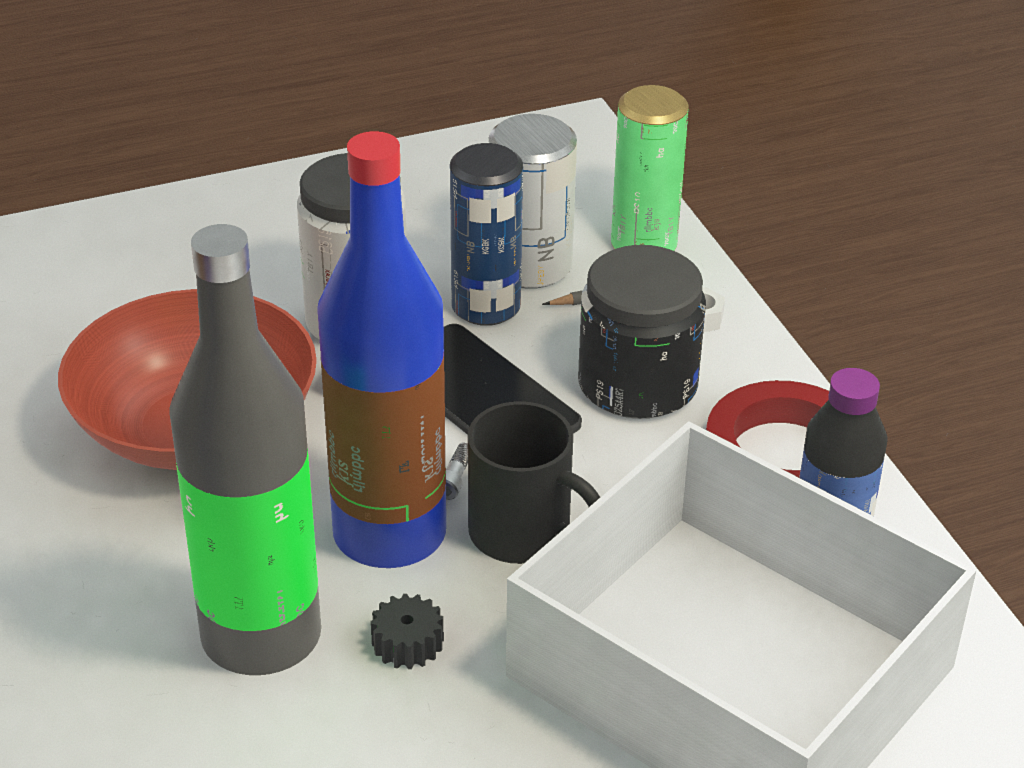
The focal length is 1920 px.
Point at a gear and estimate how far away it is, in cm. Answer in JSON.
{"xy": [407, 631], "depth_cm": 118.3}
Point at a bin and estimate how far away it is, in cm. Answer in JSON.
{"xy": [734, 616], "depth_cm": 121.9}
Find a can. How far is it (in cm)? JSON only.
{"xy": [543, 193], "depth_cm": 142.7}
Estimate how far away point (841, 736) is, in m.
1.060
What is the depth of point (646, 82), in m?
3.363
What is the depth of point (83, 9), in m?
3.541
